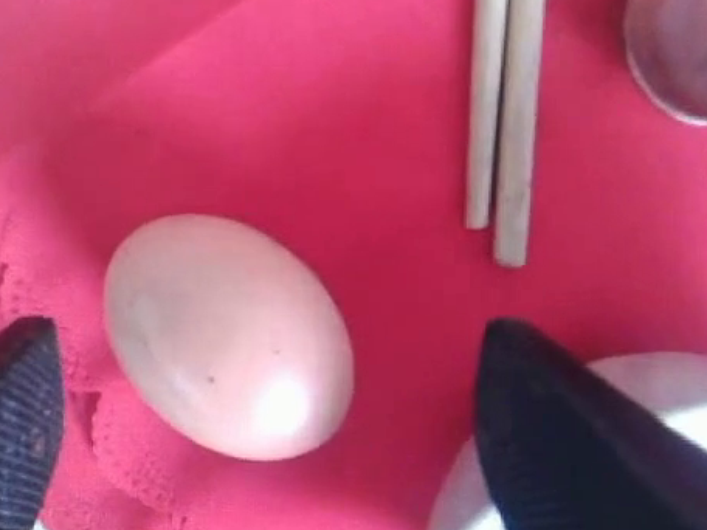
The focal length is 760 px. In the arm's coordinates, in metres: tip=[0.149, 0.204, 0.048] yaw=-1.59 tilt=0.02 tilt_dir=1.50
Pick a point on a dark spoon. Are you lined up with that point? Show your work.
Dark spoon: at (706, 5)
Spot straight below the gripper: (275, 257)
Gap right in the image ≈ 0.081 m
Gap up in the image ≈ 0.052 m
Image right, in the arm's axes = (cos(yaw), sin(yaw)) = (cos(-1.59), sin(-1.59)) = (-0.019, -1.000)
Image up, in the arm's axes = (-sin(yaw), cos(yaw)) = (1.000, -0.019)
Move = gap right · image right + gap up · image up = 0.081 · (-0.019, -1.000) + 0.052 · (1.000, -0.019) = (0.050, -0.082) m
Goal = tip + move = (0.149, 0.204) + (0.050, -0.082) = (0.199, 0.122) m
Length of the move = √(0.050² + (-0.082)²) = 0.096 m
Lined up (within 0.02 m)? 0.096 ≥ 0.02, so no
